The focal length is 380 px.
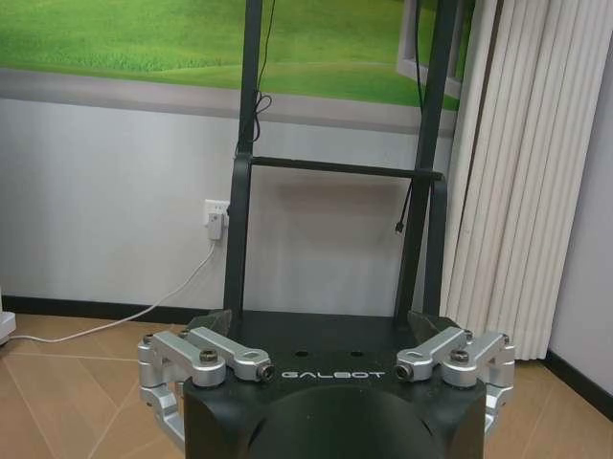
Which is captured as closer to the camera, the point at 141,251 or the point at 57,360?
the point at 57,360

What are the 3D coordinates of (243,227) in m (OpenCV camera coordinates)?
(-0.143, -0.013, 0.929)

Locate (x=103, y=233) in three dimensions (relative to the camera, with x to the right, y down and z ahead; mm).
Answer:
(-637, 5, 1203)

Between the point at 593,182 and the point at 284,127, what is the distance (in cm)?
91.7

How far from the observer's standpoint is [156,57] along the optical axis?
1.097 meters

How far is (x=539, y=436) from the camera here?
2.931 ft

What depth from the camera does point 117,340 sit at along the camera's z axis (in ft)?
3.724

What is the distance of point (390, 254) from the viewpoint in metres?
1.260

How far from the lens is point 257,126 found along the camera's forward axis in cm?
105.2

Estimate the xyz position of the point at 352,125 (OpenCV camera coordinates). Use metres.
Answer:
(0.159, -0.332, 1.165)

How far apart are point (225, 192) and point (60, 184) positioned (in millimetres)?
513

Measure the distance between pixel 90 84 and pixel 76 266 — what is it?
0.575m

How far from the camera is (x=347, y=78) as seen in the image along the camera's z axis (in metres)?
1.134

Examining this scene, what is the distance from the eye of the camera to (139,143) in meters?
1.147

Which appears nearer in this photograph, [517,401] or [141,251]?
[517,401]

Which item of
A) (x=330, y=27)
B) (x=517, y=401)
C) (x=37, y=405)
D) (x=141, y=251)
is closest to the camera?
(x=37, y=405)

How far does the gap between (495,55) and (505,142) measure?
0.763 feet

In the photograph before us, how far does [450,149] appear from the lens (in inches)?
46.72

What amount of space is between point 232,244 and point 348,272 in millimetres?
481

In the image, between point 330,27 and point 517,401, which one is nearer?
point 517,401

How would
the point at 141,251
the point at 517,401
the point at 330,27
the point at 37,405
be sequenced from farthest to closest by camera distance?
1. the point at 141,251
2. the point at 330,27
3. the point at 517,401
4. the point at 37,405

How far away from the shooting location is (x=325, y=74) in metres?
1.129

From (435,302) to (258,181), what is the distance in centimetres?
63.1
